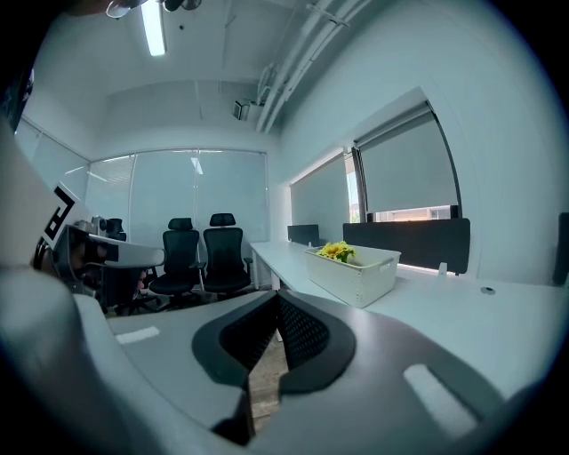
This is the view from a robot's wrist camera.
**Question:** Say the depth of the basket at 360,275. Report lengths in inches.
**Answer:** 13 in, roughly.

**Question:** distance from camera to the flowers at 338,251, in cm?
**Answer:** The camera is 52 cm from the flowers at 338,251.

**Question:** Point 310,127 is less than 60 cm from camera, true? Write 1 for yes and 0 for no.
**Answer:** 0

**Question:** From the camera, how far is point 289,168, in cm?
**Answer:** Maybe 200 cm.

